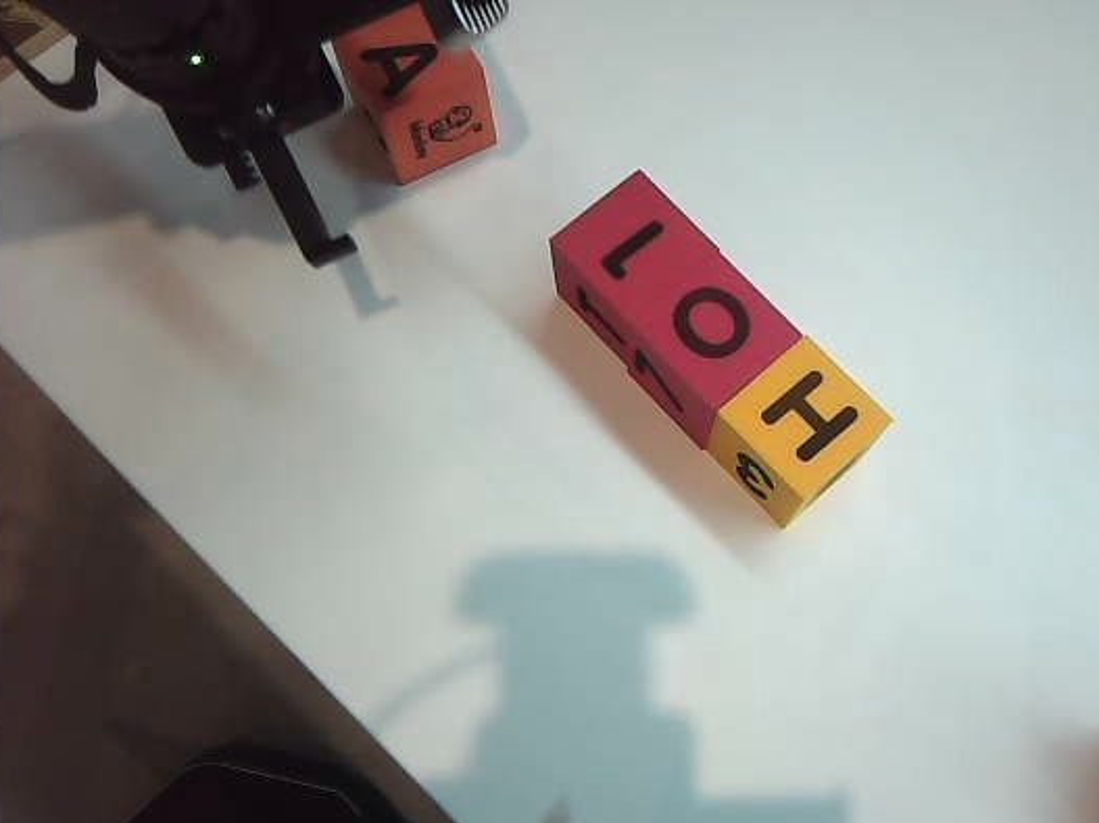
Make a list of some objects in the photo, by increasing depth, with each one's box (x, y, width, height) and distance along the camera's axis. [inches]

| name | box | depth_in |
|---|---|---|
| yellow letter block | [709, 338, 184, 187] | 13.9 |
| red letter block | [551, 173, 248, 275] | 14.3 |

